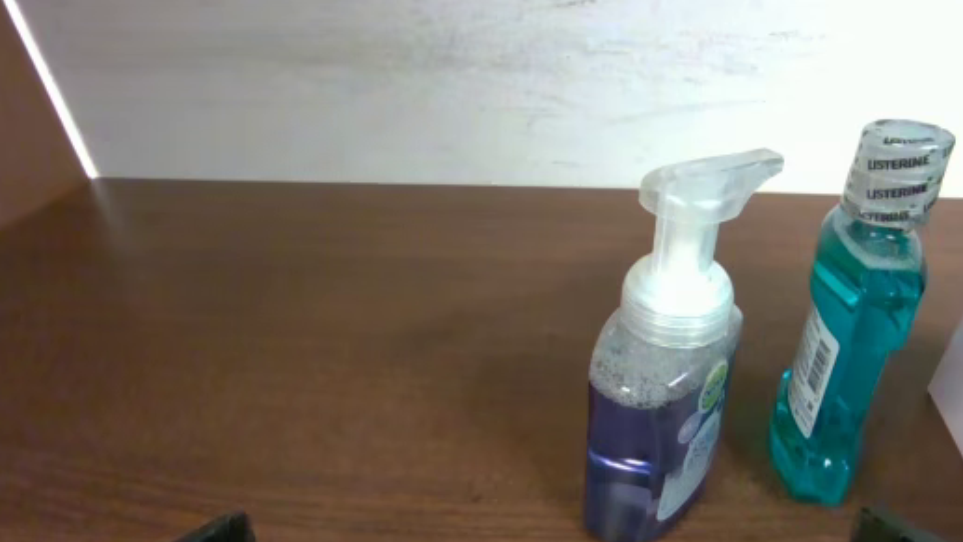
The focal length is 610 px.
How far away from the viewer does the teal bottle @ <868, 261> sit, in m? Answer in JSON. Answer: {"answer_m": 0.233}
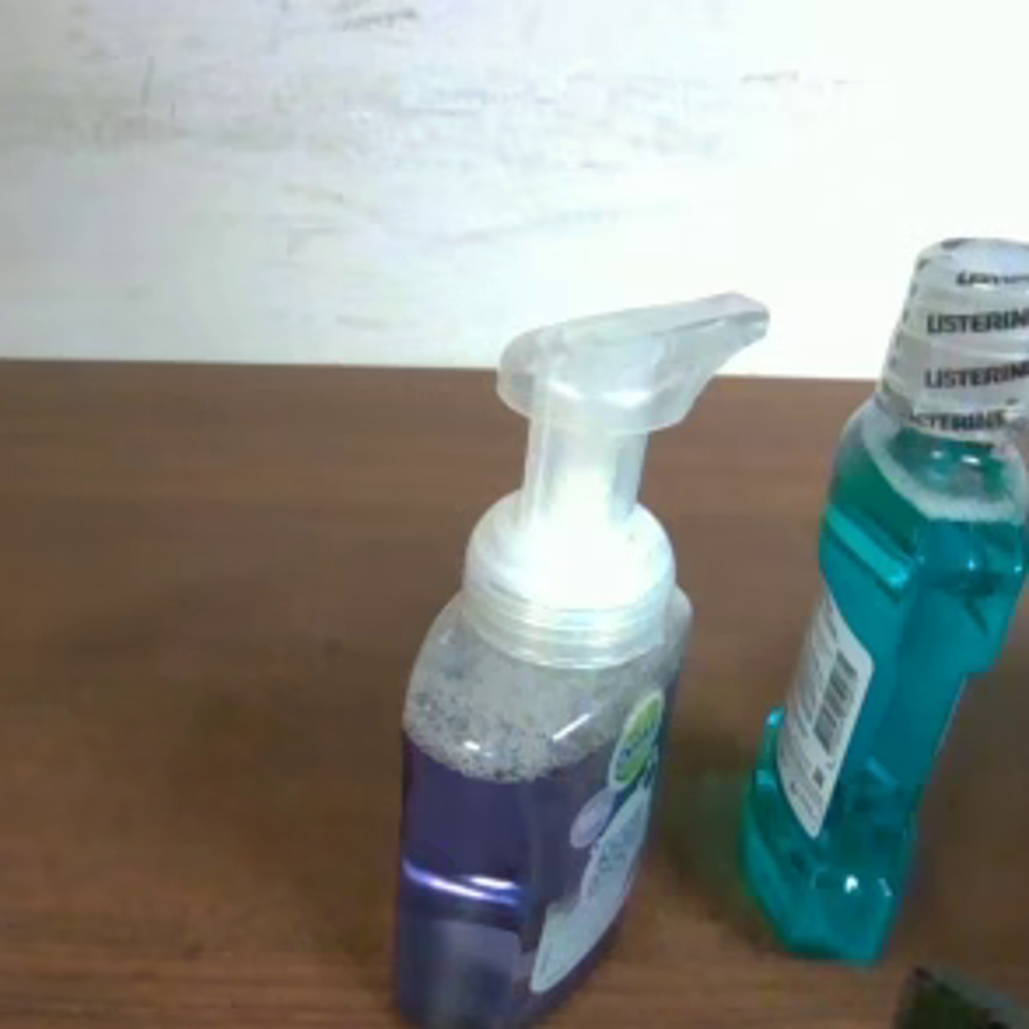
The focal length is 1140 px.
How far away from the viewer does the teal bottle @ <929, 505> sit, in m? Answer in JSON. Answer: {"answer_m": 0.233}
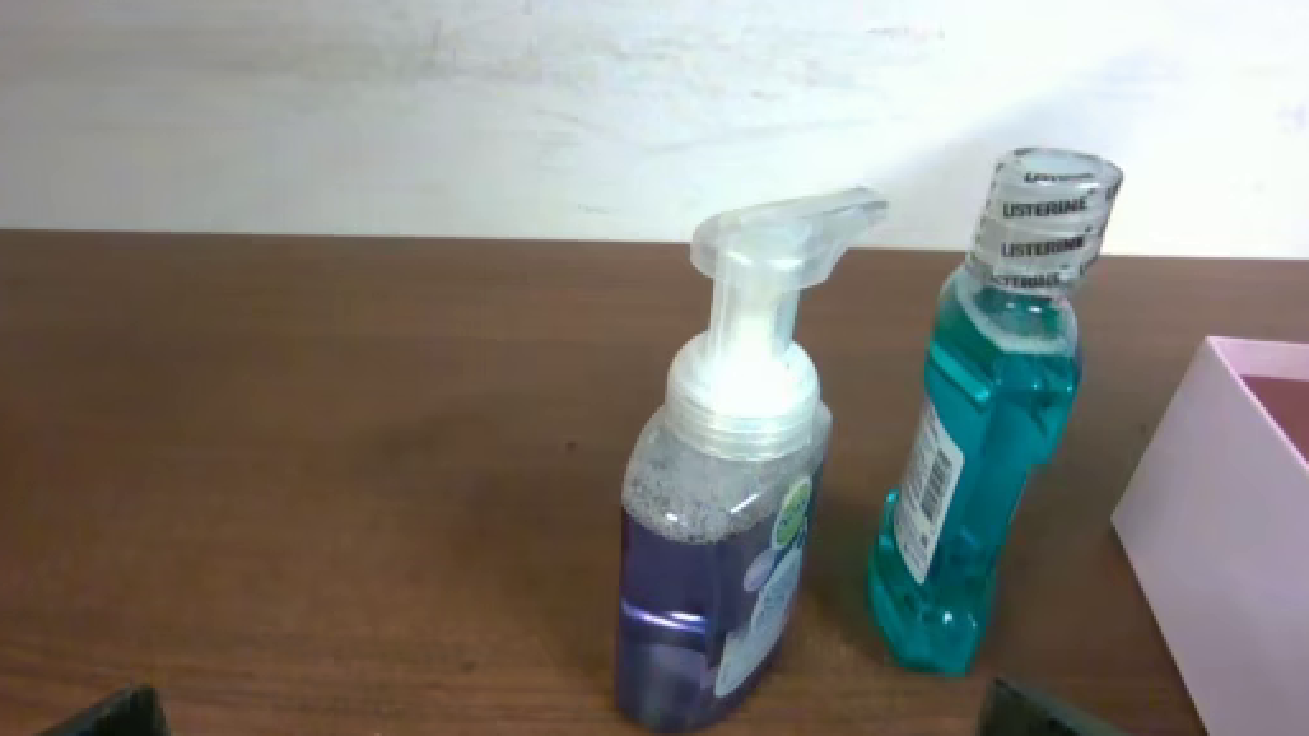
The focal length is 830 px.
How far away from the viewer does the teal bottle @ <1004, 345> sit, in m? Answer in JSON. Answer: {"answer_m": 0.233}
